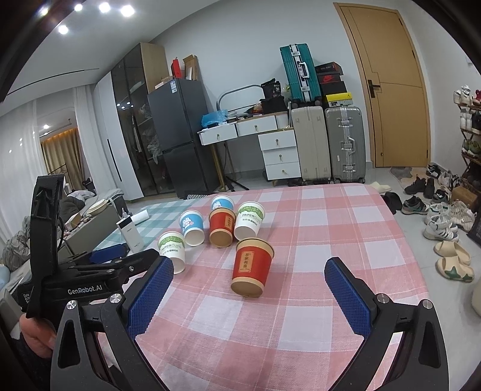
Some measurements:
In a right-to-left scan of the image, is the silver suitcase @ [344, 120] met after or before the midpoint? Answer in JSON.
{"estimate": "before"}

If this image had been mistakenly mirrored left-to-right, on which side of the green-print white cup @ [171, 244] would the red cup @ [254, 254] appear, left or right? Answer in JSON.
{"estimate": "left"}

If you counted objects on each side of the photo's vertical midline, which side's count, left or right, would leave out the silver suitcase @ [344, 120]? Answer in JSON.
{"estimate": "left"}

